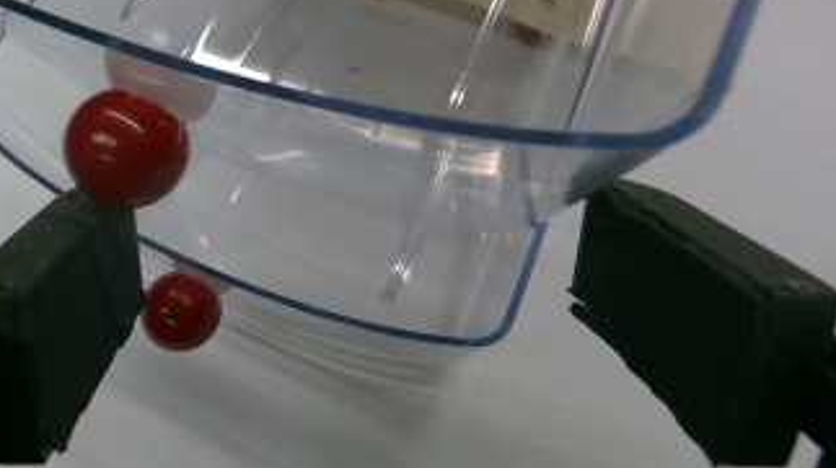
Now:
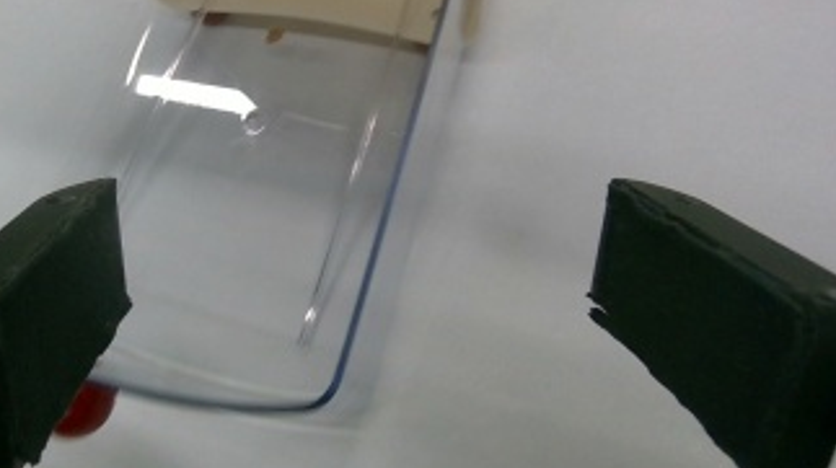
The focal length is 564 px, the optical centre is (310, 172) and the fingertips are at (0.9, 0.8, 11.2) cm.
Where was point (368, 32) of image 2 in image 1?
[475, 6]
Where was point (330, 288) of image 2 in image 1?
[415, 249]
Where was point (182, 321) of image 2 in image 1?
[266, 259]
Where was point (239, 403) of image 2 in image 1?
[320, 346]
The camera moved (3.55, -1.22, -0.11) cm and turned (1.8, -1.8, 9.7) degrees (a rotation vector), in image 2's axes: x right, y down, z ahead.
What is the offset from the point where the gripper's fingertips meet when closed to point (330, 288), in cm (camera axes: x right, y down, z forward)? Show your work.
In image 1: (415, 249)
Lens distortion: small
With the camera's turn undone = (415, 249) rotated by (-1.8, 1.8, -9.7) degrees = (447, 247)
Disparity in x = 447 - 330 = 117 px
Pixels from centre = 447 - 310 = 137 px
Depth = (focal length * move right - pixels from centre * move ahead) / disparity = (564 * 3.55 - 137 * (-0.11)) / 117 = (2002.2 - (-15.07)) / 117 = 2017.27 / 117 = 17.2 cm
Right of the camera = (x - centre x) * depth / focal length = (330 - 310) * 17.2 / 564 = 0.6 cm
Down from the camera = (y - centre y) * depth / focal length = (288 - 172) * 17.2 / 564 = 3.5 cm
From the fingertips = (right, down, depth) - fingertips = (0.6, 3.5, 17.2) - (0.9, 0.8, 11.2) = (-0.3, 2.7, 6.0) cm
Would closing now pinch that exact spot? no
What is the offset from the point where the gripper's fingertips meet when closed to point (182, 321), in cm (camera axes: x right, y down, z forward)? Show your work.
In image 1: (266, 259)
Lens distortion: small
With the camera's turn undone = (266, 259) rotated by (-1.8, 1.8, -9.7) degrees = (300, 282)
Disparity in x = 300 - 182 = 118 px
Pixels from centre = 300 - 310 = -10 px
Depth = (focal length * move right - pixels from centre * move ahead) / disparity = (564 * 3.55 - (-10) * (-0.11)) / 118 = (2002.2 - 1.1) / 118 = 2001.1 / 118 = 17.0 cm
Right of the camera = (x - centre x) * depth / focal length = (182 - 310) * 17.0 / 564 = -3.9 cm
Down from the camera = (y - centre y) * depth / focal length = (321 - 172) * 17.0 / 564 = 4.5 cm
From the fingertips = (right, down, depth) - fingertips = (-3.9, 4.5, 17.0) - (0.9, 0.8, 11.2) = (-4.8, 3.7, 5.8) cm
Would closing now pinch that exact spot? no
